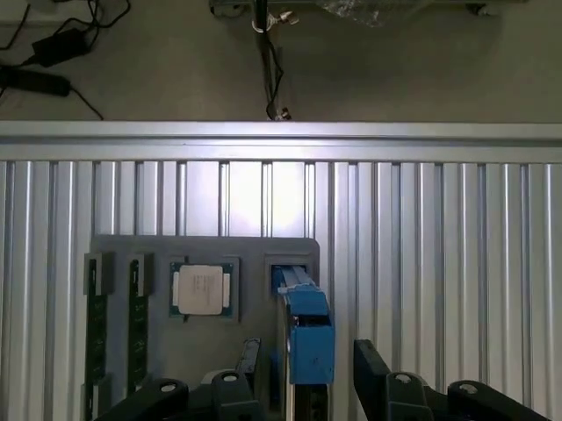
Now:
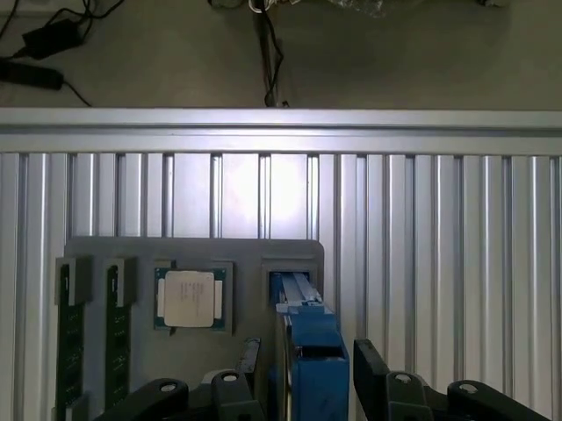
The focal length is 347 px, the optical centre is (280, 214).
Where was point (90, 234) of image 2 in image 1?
[111, 233]
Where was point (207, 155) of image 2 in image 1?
[216, 163]
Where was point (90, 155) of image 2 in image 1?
[112, 163]
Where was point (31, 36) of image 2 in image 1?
[40, 45]
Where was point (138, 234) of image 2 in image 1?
[154, 233]
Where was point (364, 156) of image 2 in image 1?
[356, 164]
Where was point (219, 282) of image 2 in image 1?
[227, 275]
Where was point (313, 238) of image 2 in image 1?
[310, 236]
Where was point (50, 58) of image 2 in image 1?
[58, 65]
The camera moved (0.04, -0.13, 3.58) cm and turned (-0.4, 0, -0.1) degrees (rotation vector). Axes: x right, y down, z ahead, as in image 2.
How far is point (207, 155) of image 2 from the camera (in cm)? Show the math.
Same point in image 1: (216, 163)
Lens distortion: small
Without the rotation = (216, 163) rotated by (0.4, 0, 0.1) degrees = (216, 160)
Disparity in x = 216 - 207 = 9 px, too small to triangulate
Depth by eye: about 28.2 cm
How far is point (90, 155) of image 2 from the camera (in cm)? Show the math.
Same point in image 1: (112, 163)
Lens distortion: small
Without the rotation = (112, 163) rotated by (0.4, 0, 0.1) degrees = (112, 160)
Disparity in x = 112 - 90 = 22 px
Pixels from centre = 112 - 280 = -168 px
Depth = (focal length * move right - pixels from centre * move ahead) / disparity = (347 * 0.04 - (-168) * 3.58) / 22 = (13.88 - (-601.44)) / 22 = 615.32 / 22 = 28.0 cm
